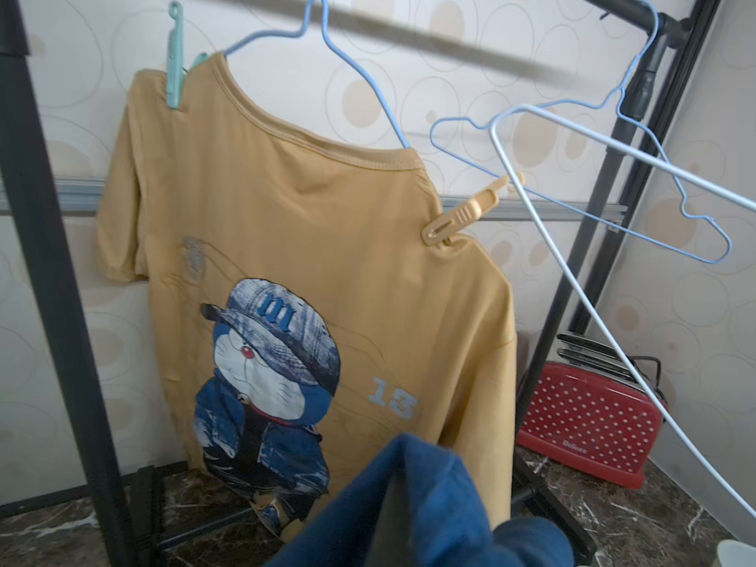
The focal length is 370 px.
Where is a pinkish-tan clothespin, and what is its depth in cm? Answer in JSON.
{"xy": [467, 213], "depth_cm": 22.3}
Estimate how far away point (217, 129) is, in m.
0.308
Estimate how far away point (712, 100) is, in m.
0.727
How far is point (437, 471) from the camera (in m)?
0.082
